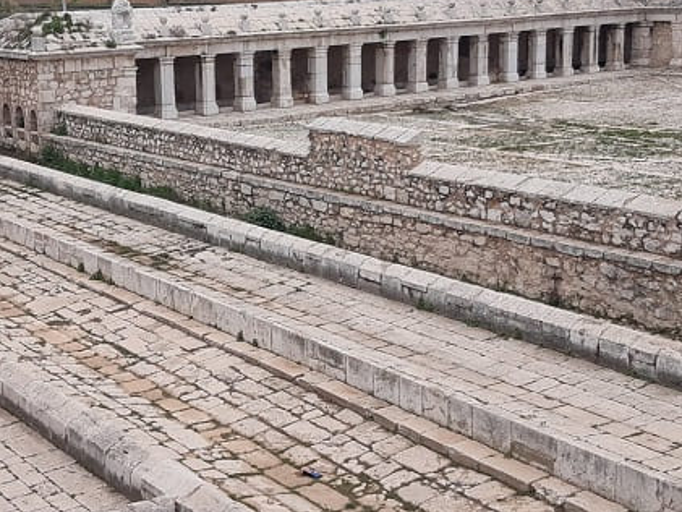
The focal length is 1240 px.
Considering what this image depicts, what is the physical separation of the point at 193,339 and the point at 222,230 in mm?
3338

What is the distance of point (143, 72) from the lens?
24.8 metres

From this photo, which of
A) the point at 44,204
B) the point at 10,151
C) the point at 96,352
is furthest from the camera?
the point at 10,151

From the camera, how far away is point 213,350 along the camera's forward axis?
10742 mm

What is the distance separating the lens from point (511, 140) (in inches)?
835

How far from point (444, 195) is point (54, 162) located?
864 cm

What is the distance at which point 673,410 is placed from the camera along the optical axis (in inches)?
356

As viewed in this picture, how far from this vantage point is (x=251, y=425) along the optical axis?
9.12 metres

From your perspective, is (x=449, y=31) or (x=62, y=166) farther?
(x=449, y=31)

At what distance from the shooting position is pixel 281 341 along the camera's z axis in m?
10.4

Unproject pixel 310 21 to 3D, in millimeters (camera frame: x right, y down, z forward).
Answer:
(-648, -4887, 25800)

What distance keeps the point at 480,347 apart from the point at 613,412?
1710 millimetres

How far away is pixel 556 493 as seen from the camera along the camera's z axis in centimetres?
782

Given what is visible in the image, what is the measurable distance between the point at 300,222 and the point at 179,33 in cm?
959

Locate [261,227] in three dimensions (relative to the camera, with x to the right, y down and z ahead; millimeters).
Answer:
(-926, -330, 14381)

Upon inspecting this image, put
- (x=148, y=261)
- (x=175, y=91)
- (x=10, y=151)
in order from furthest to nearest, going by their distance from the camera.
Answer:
1. (x=175, y=91)
2. (x=10, y=151)
3. (x=148, y=261)

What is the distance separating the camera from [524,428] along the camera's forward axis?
8223 millimetres

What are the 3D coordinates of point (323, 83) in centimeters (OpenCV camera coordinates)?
(-38, -365, 2616)

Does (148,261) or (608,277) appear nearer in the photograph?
(608,277)

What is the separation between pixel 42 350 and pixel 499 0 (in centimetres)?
2088

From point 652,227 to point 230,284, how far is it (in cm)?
419

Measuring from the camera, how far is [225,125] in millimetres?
23199

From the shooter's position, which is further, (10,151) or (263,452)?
(10,151)
